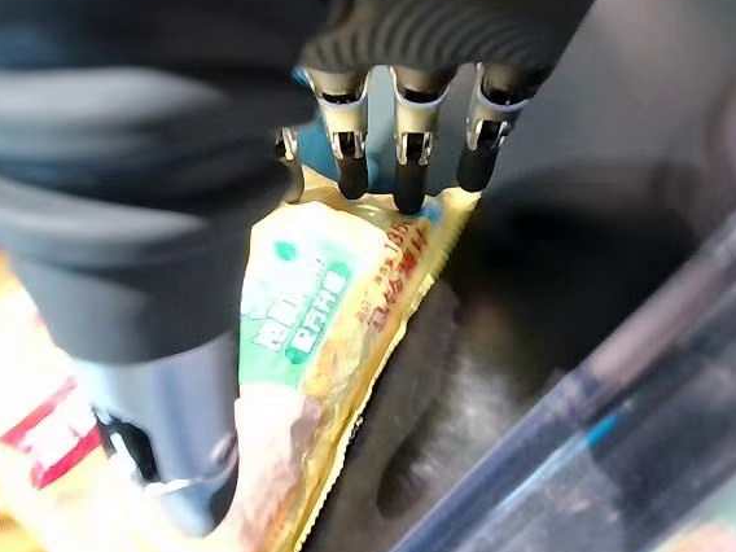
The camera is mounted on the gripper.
Please compare the surface at (x=205, y=299) and the surface at (x=613, y=196) and say which is nearer to the camera.

The surface at (x=205, y=299), I think.

I need to know which is nearer the camera, the surface at (x=275, y=421) or the surface at (x=491, y=26).

The nearer one is the surface at (x=491, y=26).

What's the depth of the surface at (x=416, y=236) in this frame (m)? No need to be exact.

The depth is 0.17 m.

Please tell me the depth of the surface at (x=546, y=25) as seen from the camera. Give it in m. No need to be exact.

Depth: 0.08 m.

Please tell me the depth of the surface at (x=446, y=30) as seen from the camera. Give it in m. No need to be exact.

Close to 0.07 m.

